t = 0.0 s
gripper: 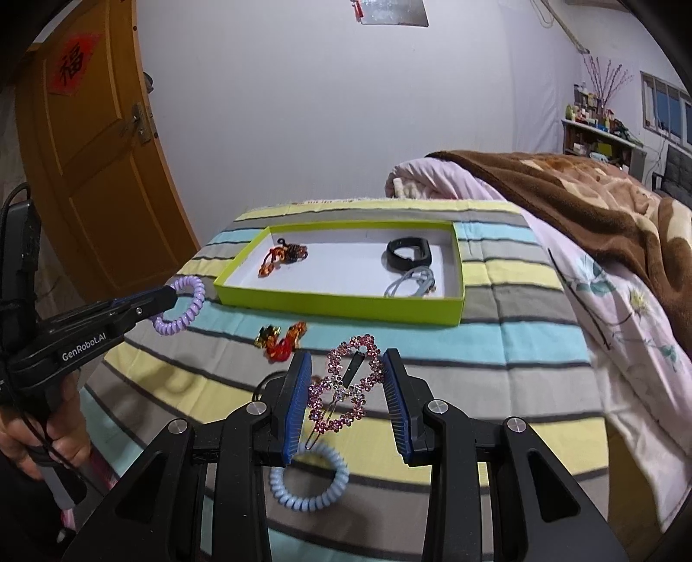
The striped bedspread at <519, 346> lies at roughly 0.198 m from the camera.
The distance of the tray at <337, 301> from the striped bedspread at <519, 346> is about 0.176 m.
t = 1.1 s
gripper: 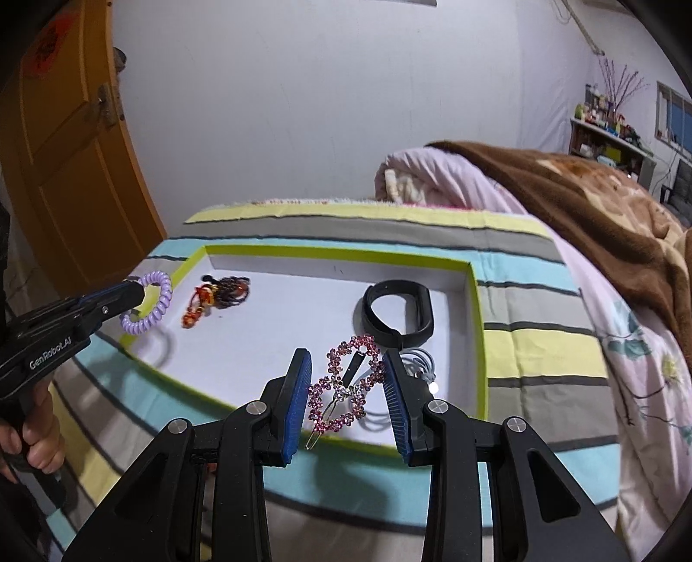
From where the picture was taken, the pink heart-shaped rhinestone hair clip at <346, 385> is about 0.116 m away.
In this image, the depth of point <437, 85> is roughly 0.978 m.
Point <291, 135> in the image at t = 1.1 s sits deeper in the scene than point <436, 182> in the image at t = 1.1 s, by 0.549 m.
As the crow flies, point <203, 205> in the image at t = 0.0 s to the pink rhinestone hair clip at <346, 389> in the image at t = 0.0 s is 1.470 m.
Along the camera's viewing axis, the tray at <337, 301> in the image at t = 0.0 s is 0.252 m out.
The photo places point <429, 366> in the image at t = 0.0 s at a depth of 0.207 m.
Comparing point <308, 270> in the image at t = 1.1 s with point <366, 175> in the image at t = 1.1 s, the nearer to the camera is point <308, 270> in the image at t = 1.1 s.
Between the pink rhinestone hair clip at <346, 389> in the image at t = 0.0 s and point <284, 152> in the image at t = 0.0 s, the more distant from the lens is point <284, 152> in the image at t = 0.0 s.
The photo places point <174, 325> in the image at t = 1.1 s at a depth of 0.226 m.
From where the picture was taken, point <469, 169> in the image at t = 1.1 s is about 0.454 m away.
